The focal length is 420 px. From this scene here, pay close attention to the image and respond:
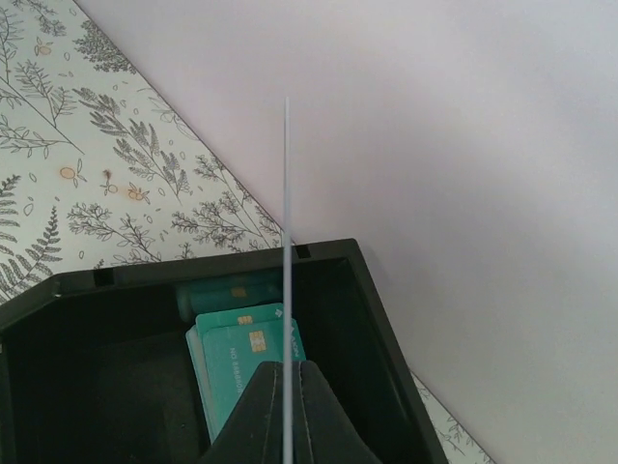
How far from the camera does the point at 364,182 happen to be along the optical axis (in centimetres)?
24.3

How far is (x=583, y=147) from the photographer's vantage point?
0.554 ft

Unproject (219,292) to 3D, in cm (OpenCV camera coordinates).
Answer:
(-4.3, 2.9, 19.7)

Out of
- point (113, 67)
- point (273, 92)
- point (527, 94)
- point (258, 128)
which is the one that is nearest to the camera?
point (527, 94)

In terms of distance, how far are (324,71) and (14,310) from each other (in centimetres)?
18.1

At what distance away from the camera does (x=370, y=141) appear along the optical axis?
0.23 metres

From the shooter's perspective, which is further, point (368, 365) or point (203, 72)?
point (203, 72)

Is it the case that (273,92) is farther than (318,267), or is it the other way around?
(273,92)

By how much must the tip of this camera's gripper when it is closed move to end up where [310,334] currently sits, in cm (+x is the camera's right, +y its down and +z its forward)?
(0.4, 2.4, 14.2)

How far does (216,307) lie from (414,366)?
6.12 inches

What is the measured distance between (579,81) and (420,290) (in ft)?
0.46

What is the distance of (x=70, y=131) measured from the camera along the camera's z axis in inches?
10.31

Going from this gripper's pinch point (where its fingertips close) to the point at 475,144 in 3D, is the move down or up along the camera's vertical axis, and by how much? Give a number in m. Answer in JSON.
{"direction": "up", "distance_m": 0.075}

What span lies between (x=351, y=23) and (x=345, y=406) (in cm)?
19.2

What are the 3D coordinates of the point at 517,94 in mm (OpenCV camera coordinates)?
(84, -56, 173)

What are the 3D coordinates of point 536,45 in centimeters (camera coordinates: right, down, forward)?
(8.6, -7.0, 16.2)

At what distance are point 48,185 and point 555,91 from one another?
0.26 meters

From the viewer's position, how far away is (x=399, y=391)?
191 mm

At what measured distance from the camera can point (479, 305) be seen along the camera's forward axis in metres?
0.24

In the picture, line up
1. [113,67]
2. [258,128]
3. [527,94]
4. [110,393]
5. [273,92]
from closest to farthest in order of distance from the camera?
[527,94]
[110,393]
[273,92]
[258,128]
[113,67]

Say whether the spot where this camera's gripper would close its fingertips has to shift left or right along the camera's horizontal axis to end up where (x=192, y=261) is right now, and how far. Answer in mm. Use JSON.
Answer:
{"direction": "left", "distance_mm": 46}

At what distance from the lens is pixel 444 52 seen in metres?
0.18

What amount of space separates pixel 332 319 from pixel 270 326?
0.04 meters

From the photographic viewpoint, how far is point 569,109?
0.17 m

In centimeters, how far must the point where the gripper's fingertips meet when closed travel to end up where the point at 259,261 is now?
9.8

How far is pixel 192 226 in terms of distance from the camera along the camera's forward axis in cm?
27.0

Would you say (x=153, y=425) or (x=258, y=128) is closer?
(x=153, y=425)
